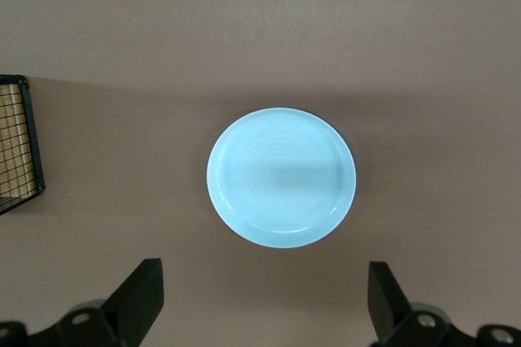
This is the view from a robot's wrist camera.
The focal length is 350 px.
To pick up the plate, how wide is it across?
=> approx. 0.189 m
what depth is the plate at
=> approx. 0.449 m
